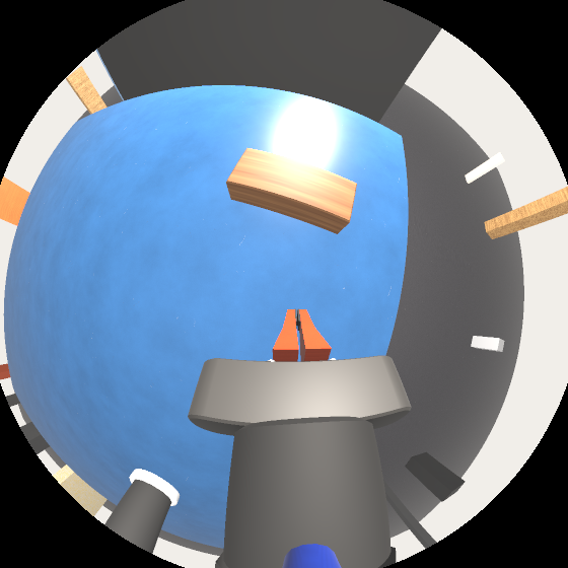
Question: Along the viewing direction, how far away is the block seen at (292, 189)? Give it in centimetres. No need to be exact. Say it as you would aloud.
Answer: Fifteen centimetres.

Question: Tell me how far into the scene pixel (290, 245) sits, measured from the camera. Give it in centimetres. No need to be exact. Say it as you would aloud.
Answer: Eighteen centimetres.

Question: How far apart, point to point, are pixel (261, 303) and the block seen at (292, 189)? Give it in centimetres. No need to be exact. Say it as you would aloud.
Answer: Eleven centimetres.

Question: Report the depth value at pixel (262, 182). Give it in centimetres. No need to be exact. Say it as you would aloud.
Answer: Fifteen centimetres.

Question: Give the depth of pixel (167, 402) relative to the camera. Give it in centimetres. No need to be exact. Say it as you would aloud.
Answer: Fifteen centimetres.

